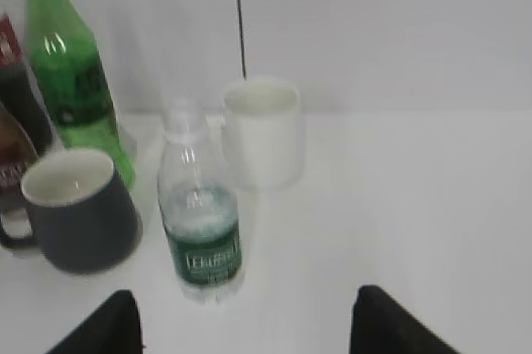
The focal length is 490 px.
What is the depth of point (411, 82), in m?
0.573
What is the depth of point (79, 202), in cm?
39.3
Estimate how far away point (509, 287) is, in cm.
38.7
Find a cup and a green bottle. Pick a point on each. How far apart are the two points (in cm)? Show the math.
Cup: pixel (61, 186), depth: about 44.8 cm
Green bottle: pixel (61, 42), depth: about 41.9 cm
Gap in the image plane: about 11.8 cm
Depth gap = 44.8 - 41.9 = 2.9 cm
Total distance = sqrt(gap in the image plane^2 + depth gap^2) = sqrt(11.8^2 + 2.9^2) = 12.2 cm
